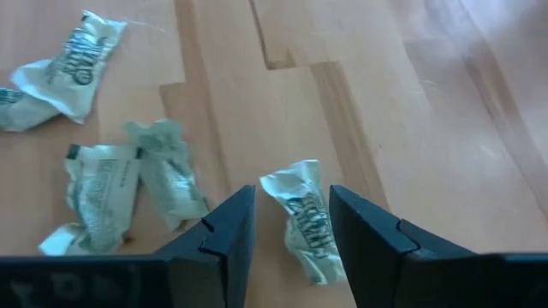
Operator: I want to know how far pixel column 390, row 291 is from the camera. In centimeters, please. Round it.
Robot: 7
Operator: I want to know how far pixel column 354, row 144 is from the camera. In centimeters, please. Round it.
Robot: 14
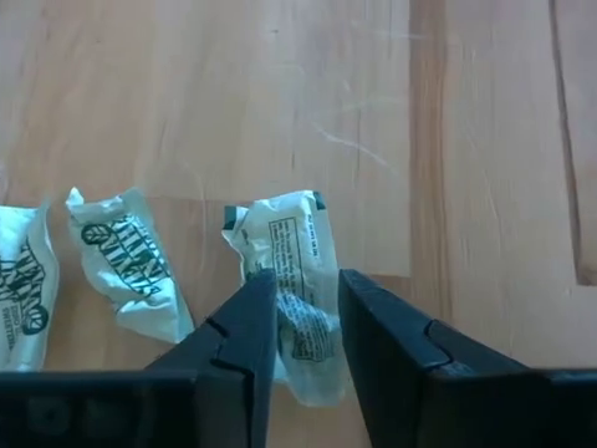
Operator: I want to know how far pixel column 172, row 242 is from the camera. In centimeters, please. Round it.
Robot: 12
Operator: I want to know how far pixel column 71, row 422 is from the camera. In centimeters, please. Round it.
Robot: 3
